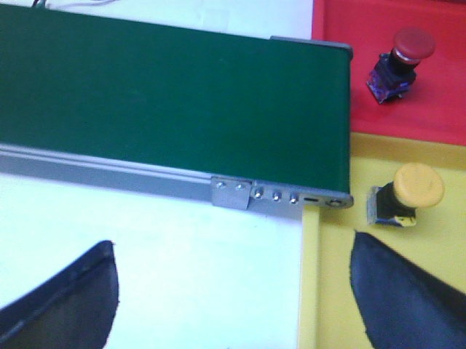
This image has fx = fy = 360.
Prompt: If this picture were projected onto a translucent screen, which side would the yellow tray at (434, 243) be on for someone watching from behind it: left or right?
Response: left

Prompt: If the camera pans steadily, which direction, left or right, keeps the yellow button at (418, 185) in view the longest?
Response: right

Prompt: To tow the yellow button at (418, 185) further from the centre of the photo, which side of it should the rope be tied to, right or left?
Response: right

